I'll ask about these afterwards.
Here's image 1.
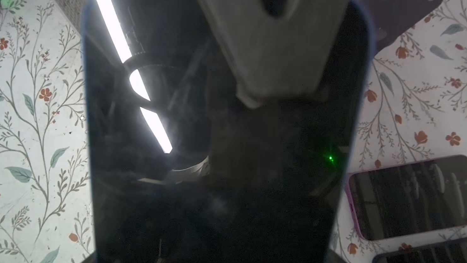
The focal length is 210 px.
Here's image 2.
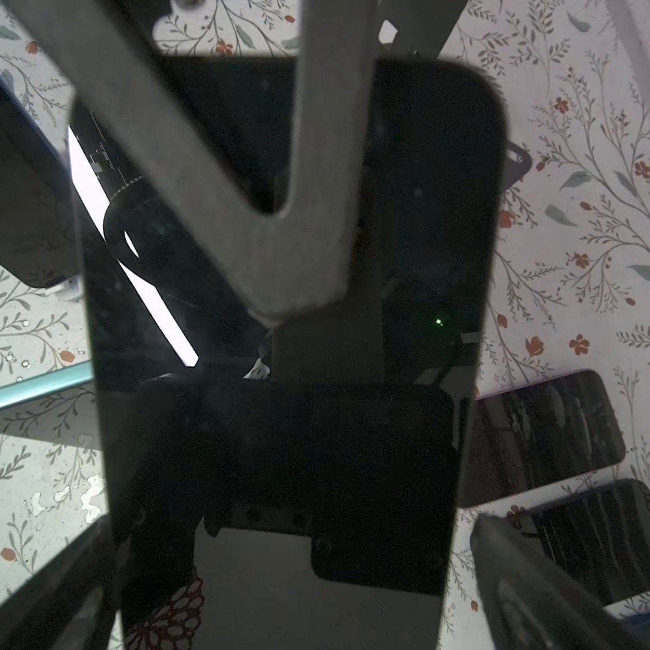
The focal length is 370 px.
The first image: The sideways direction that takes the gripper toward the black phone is right.
